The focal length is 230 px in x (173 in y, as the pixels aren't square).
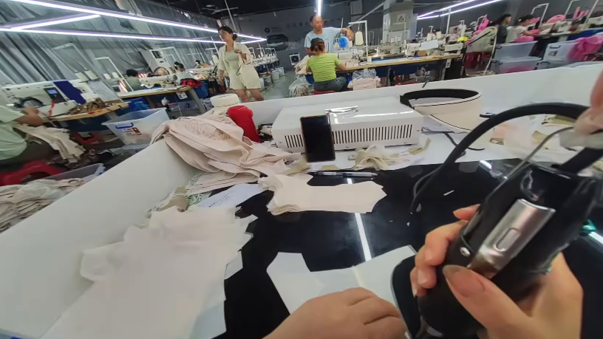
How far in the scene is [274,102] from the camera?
0.795 m

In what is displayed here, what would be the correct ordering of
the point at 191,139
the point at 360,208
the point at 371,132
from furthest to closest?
the point at 371,132
the point at 191,139
the point at 360,208

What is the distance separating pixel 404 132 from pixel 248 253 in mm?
523

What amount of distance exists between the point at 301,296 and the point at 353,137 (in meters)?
0.481

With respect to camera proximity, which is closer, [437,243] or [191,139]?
[437,243]

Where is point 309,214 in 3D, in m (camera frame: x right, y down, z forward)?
(0.017, 0.109, 0.423)

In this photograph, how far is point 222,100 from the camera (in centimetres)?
74.3

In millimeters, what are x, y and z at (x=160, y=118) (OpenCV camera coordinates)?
(-1303, -638, 2151)

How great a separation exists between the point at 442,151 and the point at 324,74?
8.153 ft

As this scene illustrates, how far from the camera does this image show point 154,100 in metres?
3.463

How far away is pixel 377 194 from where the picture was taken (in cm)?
42.7

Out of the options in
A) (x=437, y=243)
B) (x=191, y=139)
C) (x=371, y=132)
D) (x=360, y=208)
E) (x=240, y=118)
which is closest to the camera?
(x=437, y=243)

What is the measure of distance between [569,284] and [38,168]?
2824 mm

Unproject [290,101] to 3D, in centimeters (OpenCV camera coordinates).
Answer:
(-3.6, -31.4, 78.5)

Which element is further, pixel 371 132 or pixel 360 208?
pixel 371 132

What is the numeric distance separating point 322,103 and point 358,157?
305mm

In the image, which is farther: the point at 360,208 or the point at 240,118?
the point at 240,118

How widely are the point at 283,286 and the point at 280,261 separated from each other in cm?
4.2

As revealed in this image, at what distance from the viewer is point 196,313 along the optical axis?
0.930 feet

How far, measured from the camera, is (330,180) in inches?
19.67

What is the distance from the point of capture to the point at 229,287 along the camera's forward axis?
0.307 meters

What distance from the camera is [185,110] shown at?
11.783 feet

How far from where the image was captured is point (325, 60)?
2553 millimetres
